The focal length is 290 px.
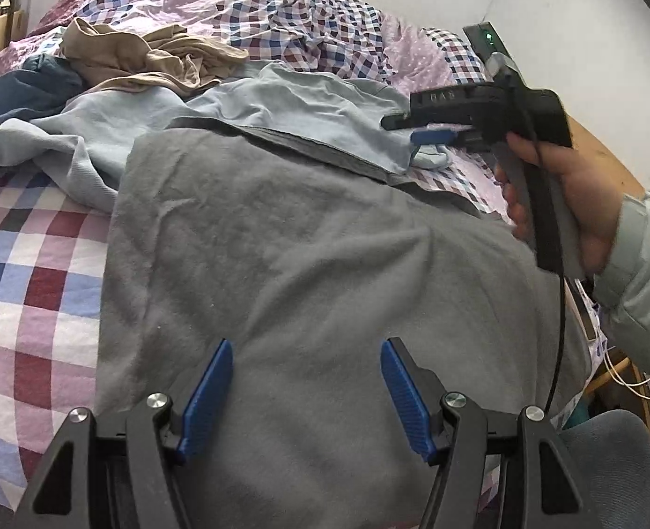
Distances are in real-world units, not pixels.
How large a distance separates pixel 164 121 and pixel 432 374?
299 mm

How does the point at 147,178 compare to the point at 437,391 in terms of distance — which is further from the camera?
the point at 147,178

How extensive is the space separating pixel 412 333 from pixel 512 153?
164 mm

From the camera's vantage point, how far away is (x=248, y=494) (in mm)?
79

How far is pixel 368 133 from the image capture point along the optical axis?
1.316ft

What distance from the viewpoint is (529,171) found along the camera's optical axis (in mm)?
173

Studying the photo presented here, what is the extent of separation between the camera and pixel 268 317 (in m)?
0.135

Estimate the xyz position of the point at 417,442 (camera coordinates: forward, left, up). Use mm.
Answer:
(72, -29, -52)

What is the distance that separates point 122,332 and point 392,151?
0.386 m

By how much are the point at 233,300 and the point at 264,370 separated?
36 mm

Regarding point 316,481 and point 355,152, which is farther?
point 355,152

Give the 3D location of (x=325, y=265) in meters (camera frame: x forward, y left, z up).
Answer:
(0.165, 0.000, -0.001)

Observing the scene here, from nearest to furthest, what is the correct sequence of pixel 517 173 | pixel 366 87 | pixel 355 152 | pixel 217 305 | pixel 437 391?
pixel 437 391
pixel 217 305
pixel 517 173
pixel 355 152
pixel 366 87

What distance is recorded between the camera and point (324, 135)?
0.362 metres

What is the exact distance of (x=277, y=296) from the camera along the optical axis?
0.144 meters

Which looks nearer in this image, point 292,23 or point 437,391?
point 437,391

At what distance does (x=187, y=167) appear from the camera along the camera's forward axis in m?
0.150

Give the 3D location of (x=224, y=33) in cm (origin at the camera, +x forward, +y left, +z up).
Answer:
(47.0, 21.4, 52.8)

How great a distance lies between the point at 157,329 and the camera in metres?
0.104

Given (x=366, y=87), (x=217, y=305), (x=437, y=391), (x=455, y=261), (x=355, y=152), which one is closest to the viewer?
(x=437, y=391)

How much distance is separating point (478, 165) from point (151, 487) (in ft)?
3.240

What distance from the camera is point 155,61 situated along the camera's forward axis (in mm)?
269

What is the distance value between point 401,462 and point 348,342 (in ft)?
0.216
